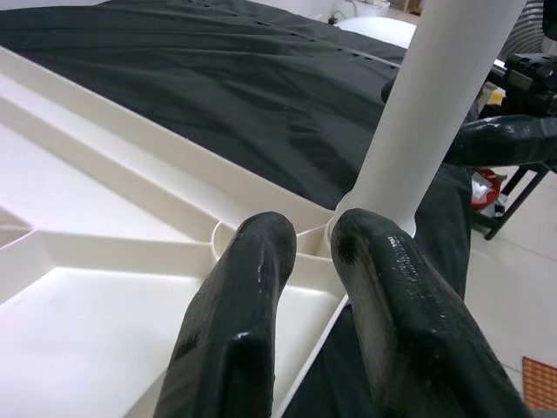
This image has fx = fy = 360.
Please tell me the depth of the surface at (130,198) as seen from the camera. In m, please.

Approximately 0.247 metres.

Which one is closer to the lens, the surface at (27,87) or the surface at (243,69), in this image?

The surface at (27,87).

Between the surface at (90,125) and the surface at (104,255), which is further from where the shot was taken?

The surface at (90,125).

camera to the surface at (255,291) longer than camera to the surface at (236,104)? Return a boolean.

False

